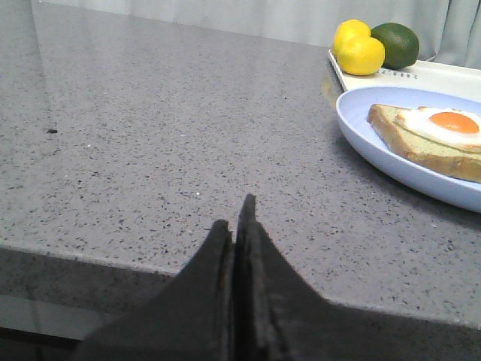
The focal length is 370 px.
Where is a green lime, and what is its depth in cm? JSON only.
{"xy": [400, 40], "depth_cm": 58.7}
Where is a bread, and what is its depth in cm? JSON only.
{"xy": [452, 162], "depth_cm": 29.1}
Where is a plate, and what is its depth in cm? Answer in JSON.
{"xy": [353, 104], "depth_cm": 38.3}
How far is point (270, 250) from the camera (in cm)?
9.8
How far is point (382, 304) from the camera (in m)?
0.183
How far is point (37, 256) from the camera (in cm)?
18.6
